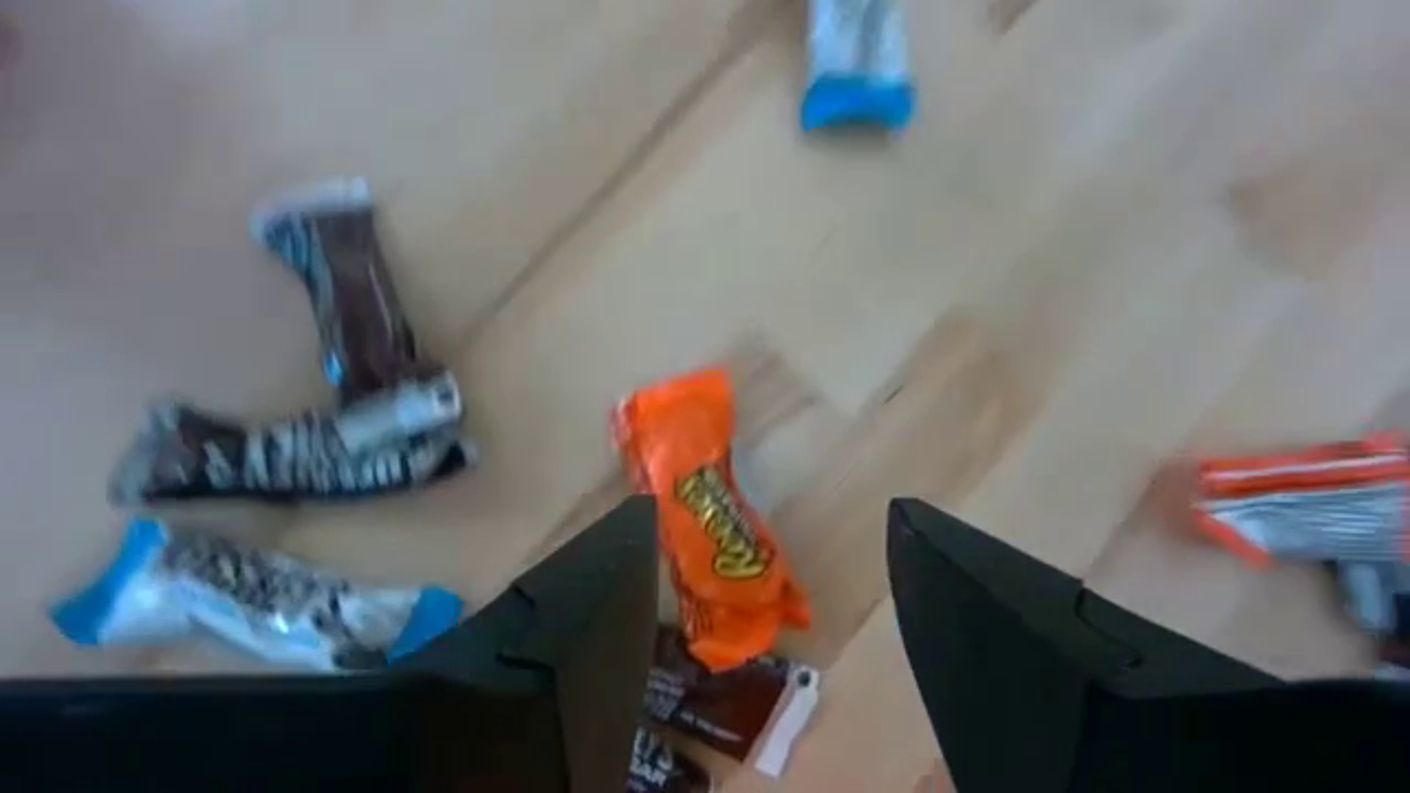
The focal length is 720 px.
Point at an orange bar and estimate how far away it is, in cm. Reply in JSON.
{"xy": [717, 525], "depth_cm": 18.8}
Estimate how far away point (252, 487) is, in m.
0.176
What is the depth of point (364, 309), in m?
0.181
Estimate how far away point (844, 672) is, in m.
0.210
